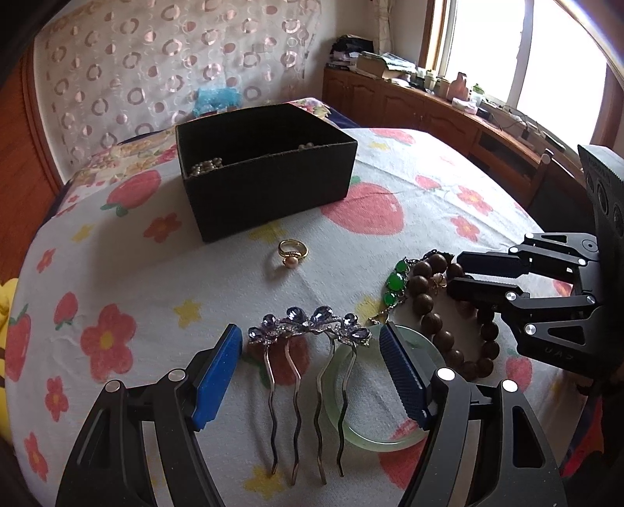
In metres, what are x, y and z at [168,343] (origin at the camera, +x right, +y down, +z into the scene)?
(-0.084, 0.046, 0.117)

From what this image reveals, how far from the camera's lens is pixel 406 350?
0.285ft

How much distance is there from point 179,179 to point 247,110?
10.3cm

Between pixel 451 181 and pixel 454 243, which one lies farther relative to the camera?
pixel 451 181

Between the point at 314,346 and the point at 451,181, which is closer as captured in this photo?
the point at 314,346

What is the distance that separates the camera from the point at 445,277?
0.16 meters

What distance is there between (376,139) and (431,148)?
0.319 ft

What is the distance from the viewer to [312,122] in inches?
7.80

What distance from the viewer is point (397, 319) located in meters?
0.14

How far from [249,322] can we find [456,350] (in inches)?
4.85

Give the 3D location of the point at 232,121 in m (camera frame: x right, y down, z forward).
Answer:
(-0.083, -0.150, 0.208)

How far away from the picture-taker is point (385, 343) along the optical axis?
0.11 m

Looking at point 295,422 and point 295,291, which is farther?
point 295,291

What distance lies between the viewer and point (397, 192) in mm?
224

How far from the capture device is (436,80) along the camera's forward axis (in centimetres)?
115.3

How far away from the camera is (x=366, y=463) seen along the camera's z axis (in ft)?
0.28

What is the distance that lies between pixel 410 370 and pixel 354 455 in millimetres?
59

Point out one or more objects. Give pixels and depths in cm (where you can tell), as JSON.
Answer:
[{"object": "pale green bangle", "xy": [374, 433]}, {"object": "brown wooden bead bracelet", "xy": [437, 324]}, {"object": "green-stone bracelet", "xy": [394, 285]}, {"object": "purple-jewelled hair comb", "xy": [307, 328], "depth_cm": 11.8}, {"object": "gold pearl ring", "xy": [293, 252]}, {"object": "wooden cabinet", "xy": [429, 113], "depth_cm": 107.6}]
